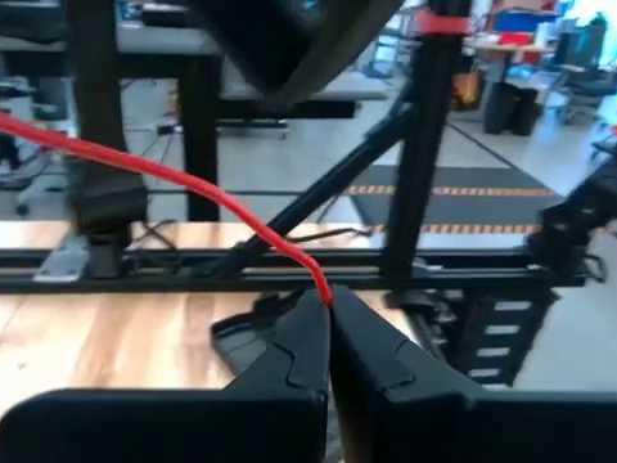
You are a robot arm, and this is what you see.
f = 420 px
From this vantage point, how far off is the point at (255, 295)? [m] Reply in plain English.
Looking through the camera, the point at (255, 295) is about 0.526 metres away.
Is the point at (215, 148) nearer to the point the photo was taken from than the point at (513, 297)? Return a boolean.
false
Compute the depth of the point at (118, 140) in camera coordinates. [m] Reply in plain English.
The point at (118, 140) appears at a camera distance of 0.422 metres.
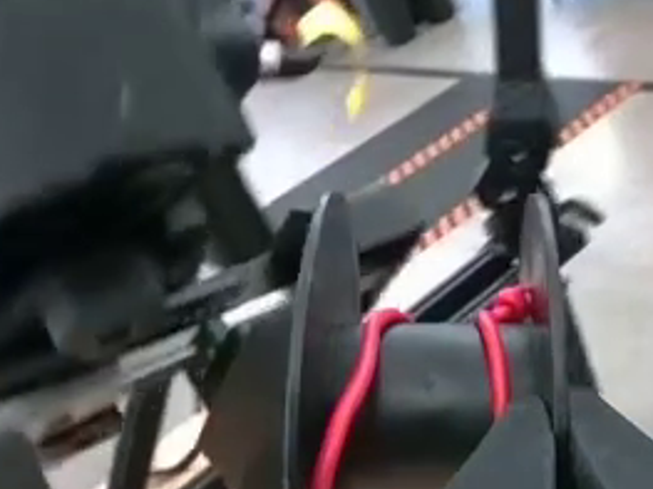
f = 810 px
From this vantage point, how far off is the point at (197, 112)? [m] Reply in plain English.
Looking through the camera, the point at (197, 112) is about 0.147 metres away.
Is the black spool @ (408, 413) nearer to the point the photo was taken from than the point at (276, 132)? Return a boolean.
true
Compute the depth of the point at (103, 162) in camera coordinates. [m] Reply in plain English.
The point at (103, 162) appears at a camera distance of 0.139 metres.
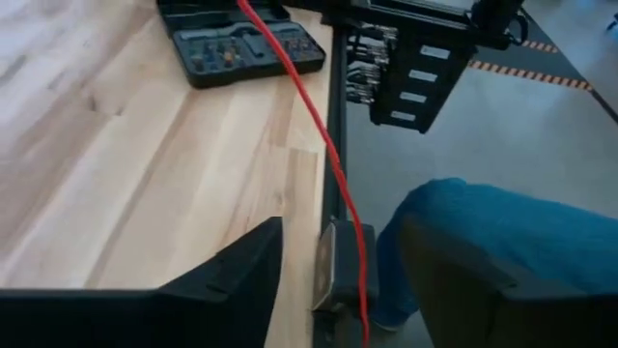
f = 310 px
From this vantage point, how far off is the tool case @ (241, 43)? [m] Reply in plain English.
Looking through the camera, the tool case @ (241, 43) is about 0.348 metres away.
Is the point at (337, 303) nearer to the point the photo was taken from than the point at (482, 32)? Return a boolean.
true
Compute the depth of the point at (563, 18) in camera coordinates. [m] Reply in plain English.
The point at (563, 18) appears at a camera distance of 2.975 metres.
